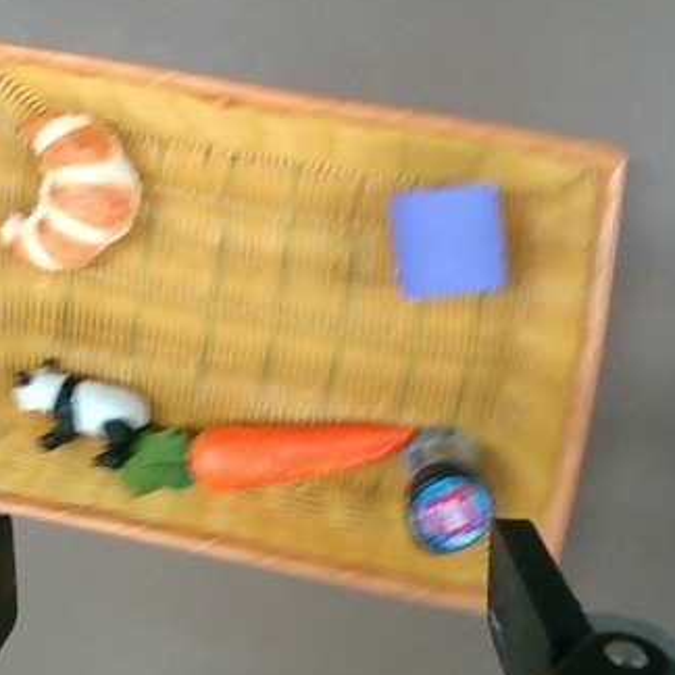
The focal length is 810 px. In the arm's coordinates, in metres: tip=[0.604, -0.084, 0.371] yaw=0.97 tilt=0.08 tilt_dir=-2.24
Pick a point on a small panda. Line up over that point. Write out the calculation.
Small panda: pixel (90, 407)
Where the gripper would land: (329, 308)
Error right in the image ≈ -0.153 m
Error up in the image ≈ -0.059 m
Image right, in the arm's axes = (cos(yaw), sin(yaw)) = (cos(0.97), sin(0.97)) = (0.565, 0.825)
Image up, in the arm's axes = (-sin(yaw), cos(yaw)) = (-0.825, 0.565)
Move = error right × image right + error up × image up = -0.153 × (0.565, 0.825) + (-0.059) × (-0.825, 0.565) = (-0.038, -0.160) m
Target = tip + move = (0.604, -0.084) + (-0.038, -0.160) = (0.566, -0.244) m
Length of the move = √((-0.038)² + (-0.160)²) = 0.164 m
Lined up before the move (within 0.02 m)? 0.164 ≥ 0.02, so no
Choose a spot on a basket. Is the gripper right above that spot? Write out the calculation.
Basket: pixel (246, 305)
Where the gripper would land: (329, 308)
Error right in the image ≈ -0.054 m
Error up in the image ≈ 0.003 m
Image right, in the arm's axes = (cos(yaw), sin(yaw)) = (cos(0.97), sin(0.97)) = (0.565, 0.825)
Image up, in the arm's axes = (-sin(yaw), cos(yaw)) = (-0.825, 0.565)
Move = error right × image right + error up × image up = -0.054 × (0.565, 0.825) + 0.003 × (-0.825, 0.565) = (-0.033, -0.043) m
Target = tip + move = (0.604, -0.084) + (-0.033, -0.043) = (0.571, -0.127) m
Length of the move = √((-0.033)² + (-0.043)²) = 0.054 m
Lined up (within 0.02 m)? 0.054 ≥ 0.02, so no
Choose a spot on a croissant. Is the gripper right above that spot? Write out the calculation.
Croissant: pixel (90, 194)
Where the gripper would land: (329, 308)
Error right in the image ≈ -0.139 m
Error up in the image ≈ 0.078 m
Image right, in the arm's axes = (cos(yaw), sin(yaw)) = (cos(0.97), sin(0.97)) = (0.565, 0.825)
Image up, in the arm's axes = (-sin(yaw), cos(yaw)) = (-0.825, 0.565)
Move = error right × image right + error up × image up = -0.139 × (0.565, 0.825) + 0.078 × (-0.825, 0.565) = (-0.143, -0.071) m
Target = tip + move = (0.604, -0.084) + (-0.143, -0.071) = (0.461, -0.155) m
Length of the move = √((-0.143)² + (-0.071)²) = 0.160 m
Lined up (within 0.02 m)? 0.160 ≥ 0.02, so no
